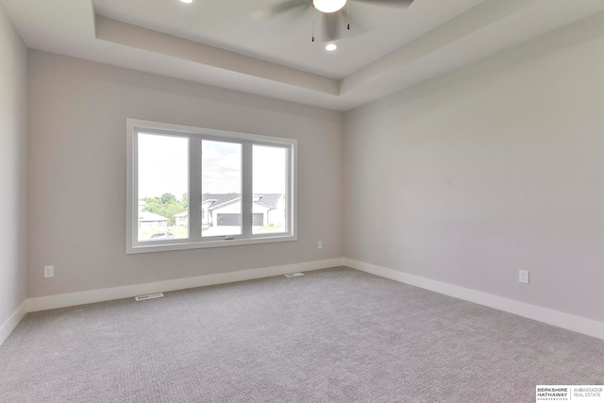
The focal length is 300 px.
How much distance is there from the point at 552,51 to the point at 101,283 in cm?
512

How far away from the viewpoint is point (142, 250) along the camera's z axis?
357 cm

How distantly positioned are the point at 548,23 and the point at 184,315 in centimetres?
425

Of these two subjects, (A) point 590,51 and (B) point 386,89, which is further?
(B) point 386,89

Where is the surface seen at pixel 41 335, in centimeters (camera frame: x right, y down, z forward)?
(-217, 112, 250)

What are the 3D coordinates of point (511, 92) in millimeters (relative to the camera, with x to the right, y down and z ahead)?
(2115, -1107, 3039)

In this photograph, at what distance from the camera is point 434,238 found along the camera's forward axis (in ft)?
12.4

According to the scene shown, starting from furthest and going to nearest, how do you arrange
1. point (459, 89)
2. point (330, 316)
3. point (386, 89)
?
1. point (386, 89)
2. point (459, 89)
3. point (330, 316)

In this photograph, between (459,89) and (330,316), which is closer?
(330,316)

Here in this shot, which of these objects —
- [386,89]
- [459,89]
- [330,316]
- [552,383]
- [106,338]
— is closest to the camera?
[552,383]

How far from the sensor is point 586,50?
8.36 ft

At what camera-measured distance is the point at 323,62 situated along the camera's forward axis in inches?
150

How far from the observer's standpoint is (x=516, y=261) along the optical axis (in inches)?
118

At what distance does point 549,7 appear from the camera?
238 centimetres

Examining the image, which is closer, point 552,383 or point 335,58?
point 552,383

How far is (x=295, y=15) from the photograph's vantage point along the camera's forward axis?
2559 mm

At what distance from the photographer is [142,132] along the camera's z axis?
366 cm

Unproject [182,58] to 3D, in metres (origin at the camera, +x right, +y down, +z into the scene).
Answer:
(-1.28, -1.53, 3.23)

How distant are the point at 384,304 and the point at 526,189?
5.96 feet

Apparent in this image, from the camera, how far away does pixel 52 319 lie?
2.84 meters

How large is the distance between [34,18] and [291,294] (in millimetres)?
3568

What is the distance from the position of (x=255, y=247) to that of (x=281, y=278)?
593mm

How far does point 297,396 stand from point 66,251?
295 centimetres
